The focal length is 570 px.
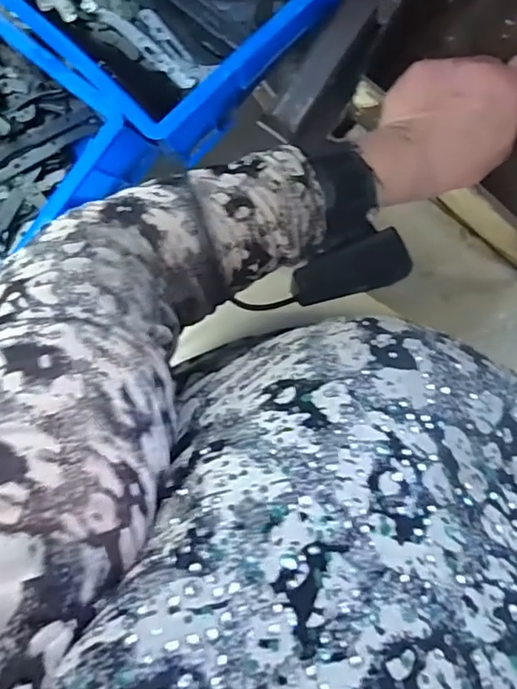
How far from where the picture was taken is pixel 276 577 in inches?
6.02

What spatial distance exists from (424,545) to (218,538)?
0.06 m

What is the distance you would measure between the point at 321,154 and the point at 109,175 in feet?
0.92

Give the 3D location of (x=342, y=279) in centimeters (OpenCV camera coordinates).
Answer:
(5.0, -4.2, 34.4)

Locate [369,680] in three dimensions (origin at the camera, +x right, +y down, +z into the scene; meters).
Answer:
(0.026, 0.076, 0.150)

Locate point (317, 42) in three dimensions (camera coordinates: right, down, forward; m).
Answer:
(0.060, -0.310, 0.536)

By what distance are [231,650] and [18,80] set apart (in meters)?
0.62

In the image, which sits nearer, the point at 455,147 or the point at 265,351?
the point at 265,351

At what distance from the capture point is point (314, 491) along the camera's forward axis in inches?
6.89

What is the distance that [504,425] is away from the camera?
0.21 m

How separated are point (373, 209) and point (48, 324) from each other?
0.691 ft

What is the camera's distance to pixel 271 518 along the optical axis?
0.16 m

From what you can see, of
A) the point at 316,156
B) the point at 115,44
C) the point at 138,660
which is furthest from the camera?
the point at 115,44

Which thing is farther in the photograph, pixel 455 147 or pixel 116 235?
pixel 455 147

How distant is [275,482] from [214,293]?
0.14 metres

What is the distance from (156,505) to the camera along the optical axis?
0.19 meters

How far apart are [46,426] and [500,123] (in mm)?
326

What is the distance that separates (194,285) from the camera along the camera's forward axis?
28.5 centimetres

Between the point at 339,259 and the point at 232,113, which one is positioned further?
the point at 232,113

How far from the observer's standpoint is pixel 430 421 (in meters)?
0.20

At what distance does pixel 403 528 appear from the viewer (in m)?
0.18

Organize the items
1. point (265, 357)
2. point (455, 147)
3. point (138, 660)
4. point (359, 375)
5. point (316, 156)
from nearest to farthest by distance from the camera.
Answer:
1. point (138, 660)
2. point (359, 375)
3. point (265, 357)
4. point (316, 156)
5. point (455, 147)

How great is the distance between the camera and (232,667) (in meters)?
0.14
